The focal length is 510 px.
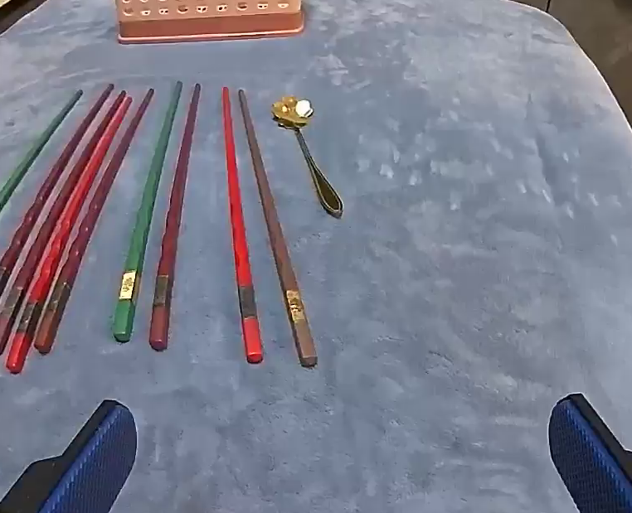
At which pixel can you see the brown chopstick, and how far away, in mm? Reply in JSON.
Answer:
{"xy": [277, 228], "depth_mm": 279}

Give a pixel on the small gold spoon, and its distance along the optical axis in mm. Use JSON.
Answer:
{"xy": [308, 157], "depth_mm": 326}

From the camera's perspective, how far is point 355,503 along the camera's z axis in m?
0.182

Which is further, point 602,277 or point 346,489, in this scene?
point 602,277

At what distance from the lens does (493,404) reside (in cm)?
21.1

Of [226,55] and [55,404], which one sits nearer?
[55,404]

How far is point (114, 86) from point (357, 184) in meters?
0.234

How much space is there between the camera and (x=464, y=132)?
35.2 cm

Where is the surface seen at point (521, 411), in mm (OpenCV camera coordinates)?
(91, 69, 208)

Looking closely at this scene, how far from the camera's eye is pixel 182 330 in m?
0.237

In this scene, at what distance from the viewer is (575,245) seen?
27.7 cm

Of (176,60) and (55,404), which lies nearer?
(55,404)

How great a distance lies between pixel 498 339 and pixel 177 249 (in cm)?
17.2

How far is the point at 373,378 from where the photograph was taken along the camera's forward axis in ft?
0.726

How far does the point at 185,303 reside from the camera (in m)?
0.247

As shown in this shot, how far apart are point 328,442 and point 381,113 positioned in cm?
24.8

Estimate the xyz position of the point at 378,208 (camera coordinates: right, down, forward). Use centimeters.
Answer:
(3.6, -2.8, 29.5)

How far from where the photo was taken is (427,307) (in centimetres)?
24.8

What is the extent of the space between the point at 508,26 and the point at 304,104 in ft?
1.010
